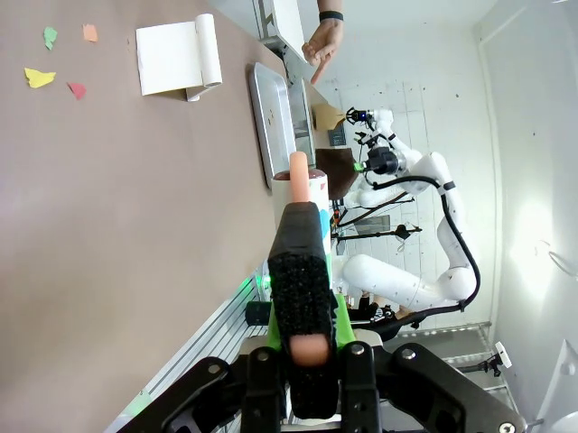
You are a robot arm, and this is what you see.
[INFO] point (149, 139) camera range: 1.3 feet
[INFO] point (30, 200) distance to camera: 0.7 feet
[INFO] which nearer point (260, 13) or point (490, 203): point (260, 13)
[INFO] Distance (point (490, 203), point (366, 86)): 7.1 feet
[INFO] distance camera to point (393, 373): 0.3 feet
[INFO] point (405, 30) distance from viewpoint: 11.2 feet
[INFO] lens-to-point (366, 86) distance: 12.6 feet
